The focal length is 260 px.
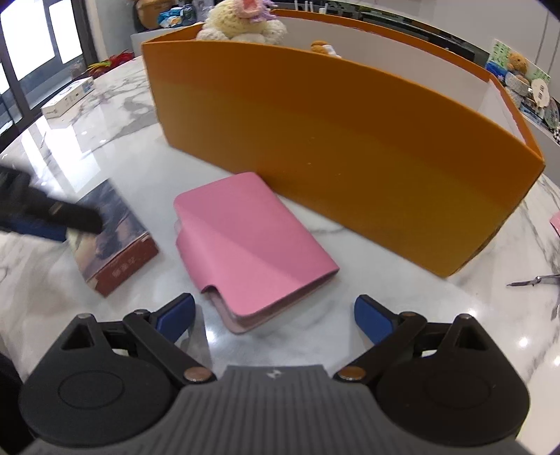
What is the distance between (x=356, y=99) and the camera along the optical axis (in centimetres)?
10.8

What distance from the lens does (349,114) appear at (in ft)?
0.381

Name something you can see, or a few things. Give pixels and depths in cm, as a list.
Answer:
- orange box (333, 147): 13.7 cm
- pink notebook (252, 241): 15.4 cm

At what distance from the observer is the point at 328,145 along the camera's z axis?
0.137 m

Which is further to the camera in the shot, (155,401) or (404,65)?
(404,65)

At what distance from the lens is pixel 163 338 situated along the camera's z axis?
0.073m

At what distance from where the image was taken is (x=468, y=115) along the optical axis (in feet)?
0.262

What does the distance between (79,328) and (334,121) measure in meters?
0.146

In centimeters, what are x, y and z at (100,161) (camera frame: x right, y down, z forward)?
(-19.8, -8.4, 23.9)

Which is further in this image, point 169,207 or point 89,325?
point 169,207

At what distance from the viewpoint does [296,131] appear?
0.142 m

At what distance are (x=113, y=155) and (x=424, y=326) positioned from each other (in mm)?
312

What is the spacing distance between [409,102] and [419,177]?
40mm

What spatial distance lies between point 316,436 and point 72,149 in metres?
0.392

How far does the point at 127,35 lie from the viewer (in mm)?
1610

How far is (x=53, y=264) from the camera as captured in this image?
163 mm

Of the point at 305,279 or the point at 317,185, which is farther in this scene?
the point at 317,185

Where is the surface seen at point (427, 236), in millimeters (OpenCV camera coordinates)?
(92, 0, 140)
